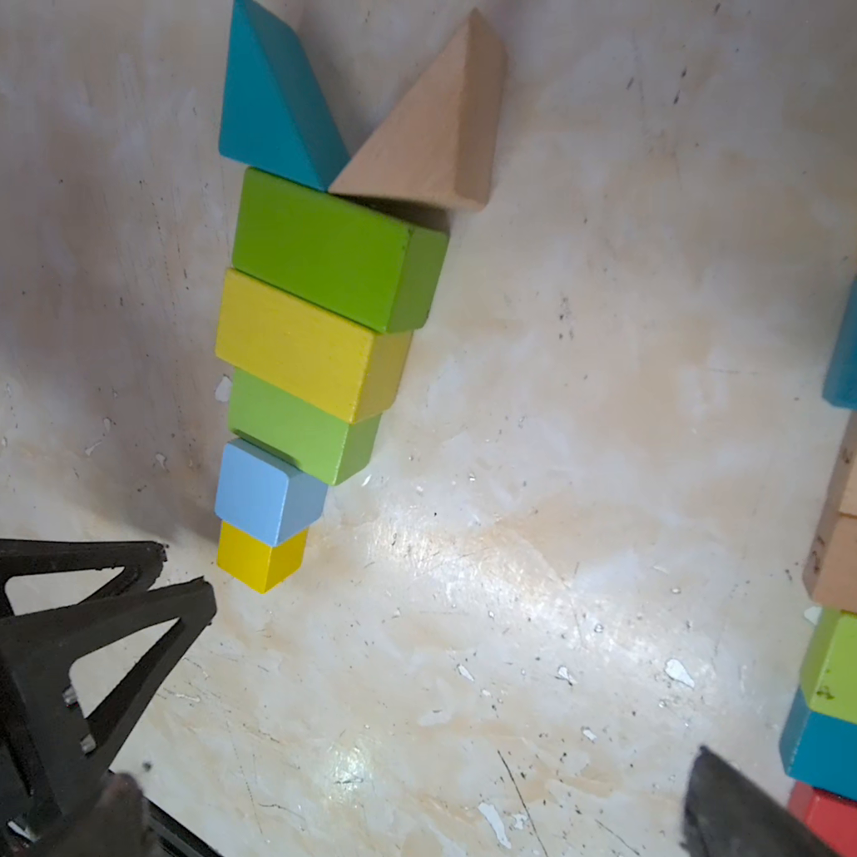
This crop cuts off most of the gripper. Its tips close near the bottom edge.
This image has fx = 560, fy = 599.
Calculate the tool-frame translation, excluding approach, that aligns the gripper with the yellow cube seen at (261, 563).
Left by 2.5 in, then down by 1.4 in.
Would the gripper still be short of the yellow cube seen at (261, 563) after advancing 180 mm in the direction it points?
Nope.
